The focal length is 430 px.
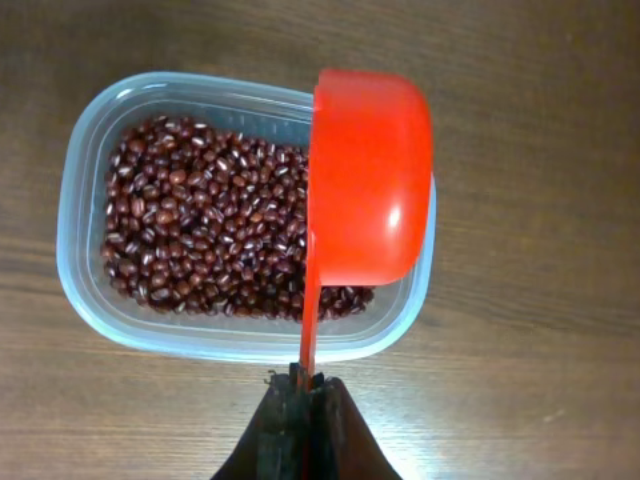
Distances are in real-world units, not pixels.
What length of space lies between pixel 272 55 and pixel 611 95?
263 mm

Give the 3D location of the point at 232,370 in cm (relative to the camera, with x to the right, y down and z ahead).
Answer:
(-5.2, 7.7, 25.5)

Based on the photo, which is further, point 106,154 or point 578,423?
point 578,423

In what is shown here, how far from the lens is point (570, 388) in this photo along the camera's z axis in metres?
0.319

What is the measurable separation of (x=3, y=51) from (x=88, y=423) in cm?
20.6

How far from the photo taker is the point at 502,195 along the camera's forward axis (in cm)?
30.5

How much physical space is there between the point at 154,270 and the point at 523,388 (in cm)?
26.4

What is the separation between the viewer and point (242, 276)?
213 mm

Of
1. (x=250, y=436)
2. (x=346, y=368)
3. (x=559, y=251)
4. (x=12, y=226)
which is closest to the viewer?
(x=250, y=436)

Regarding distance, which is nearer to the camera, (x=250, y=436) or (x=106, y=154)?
(x=250, y=436)

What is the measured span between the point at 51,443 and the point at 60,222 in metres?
0.141

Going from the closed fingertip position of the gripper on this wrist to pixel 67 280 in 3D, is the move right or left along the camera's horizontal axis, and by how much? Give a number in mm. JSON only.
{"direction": "left", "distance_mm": 97}

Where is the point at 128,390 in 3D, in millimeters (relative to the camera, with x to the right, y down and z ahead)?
(-107, 84, 241)

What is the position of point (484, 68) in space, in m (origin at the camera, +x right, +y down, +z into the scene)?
(0.116, -0.120, 0.303)

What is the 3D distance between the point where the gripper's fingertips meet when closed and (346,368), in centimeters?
18.6

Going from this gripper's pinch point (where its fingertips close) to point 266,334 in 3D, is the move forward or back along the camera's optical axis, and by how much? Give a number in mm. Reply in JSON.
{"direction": "forward", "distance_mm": 95}

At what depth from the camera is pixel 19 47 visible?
228mm

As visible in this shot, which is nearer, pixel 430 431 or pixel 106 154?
pixel 106 154

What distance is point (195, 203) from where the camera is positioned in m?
0.201

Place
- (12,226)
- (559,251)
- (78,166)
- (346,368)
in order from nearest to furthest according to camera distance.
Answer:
(78,166), (12,226), (346,368), (559,251)

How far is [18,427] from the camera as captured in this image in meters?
0.226

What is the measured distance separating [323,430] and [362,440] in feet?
0.035

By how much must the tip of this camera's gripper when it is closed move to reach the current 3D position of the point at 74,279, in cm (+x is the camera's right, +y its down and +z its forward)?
(-9.5, -1.9, 7.2)

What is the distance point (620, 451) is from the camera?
1.085 feet

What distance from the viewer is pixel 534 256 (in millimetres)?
311

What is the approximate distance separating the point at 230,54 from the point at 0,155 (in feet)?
0.449

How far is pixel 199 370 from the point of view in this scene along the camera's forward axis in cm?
25.1
